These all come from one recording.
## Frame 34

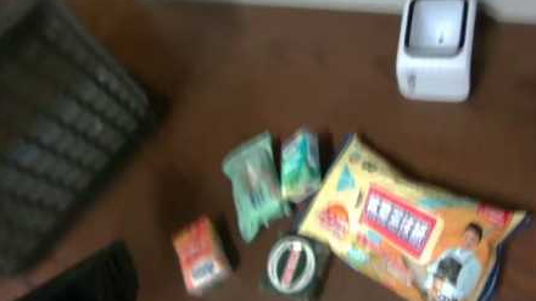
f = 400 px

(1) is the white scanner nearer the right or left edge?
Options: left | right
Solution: right
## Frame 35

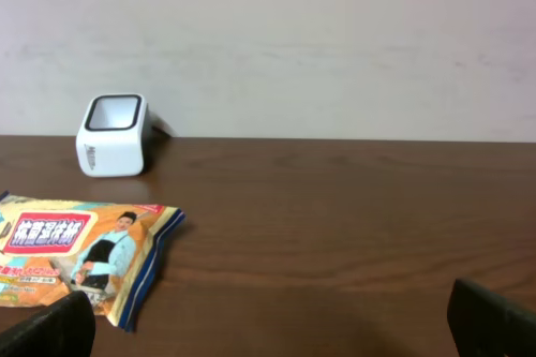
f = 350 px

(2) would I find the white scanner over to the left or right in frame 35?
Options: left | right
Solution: left
